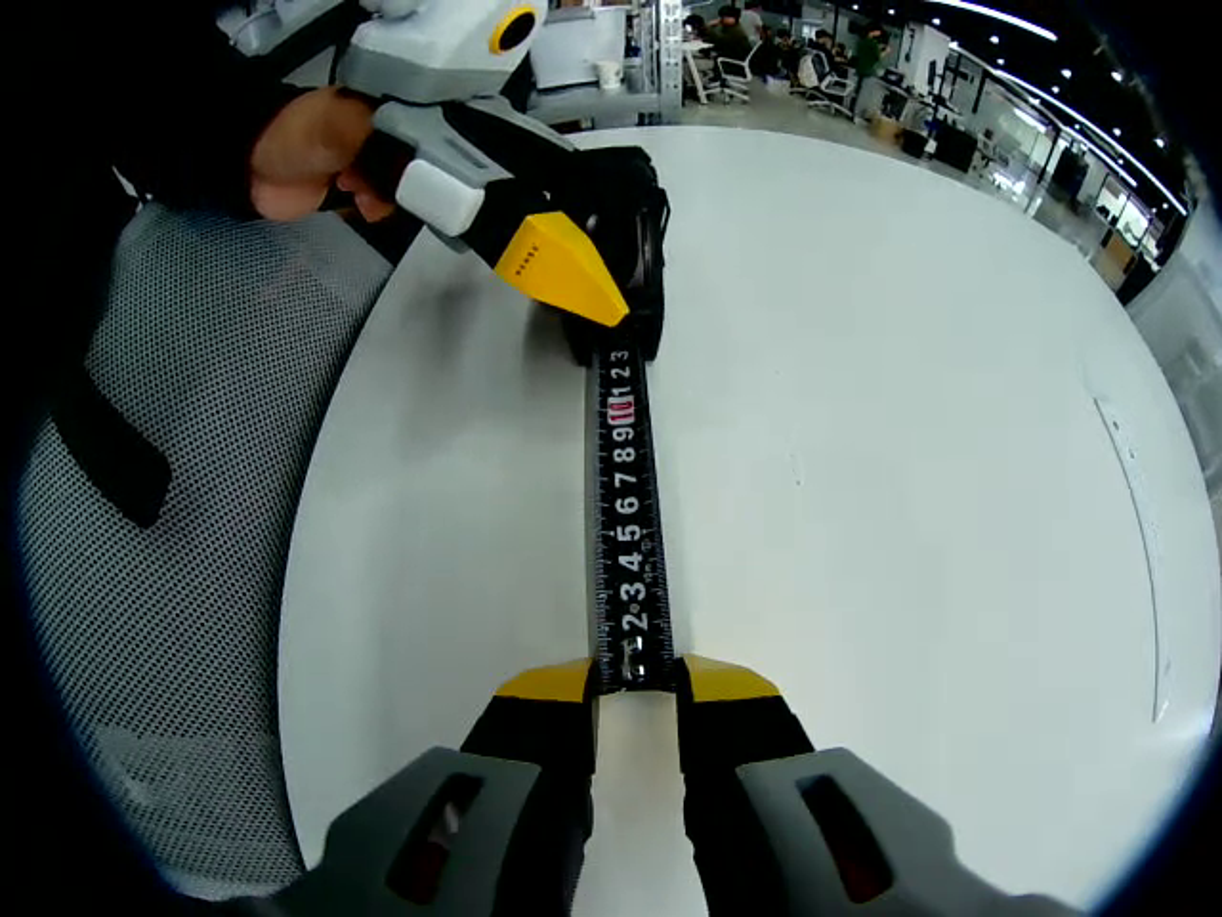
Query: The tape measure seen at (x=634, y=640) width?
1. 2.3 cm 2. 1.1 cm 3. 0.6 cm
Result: 1
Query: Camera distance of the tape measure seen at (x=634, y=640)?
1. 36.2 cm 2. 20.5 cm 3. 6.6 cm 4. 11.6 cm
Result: 4
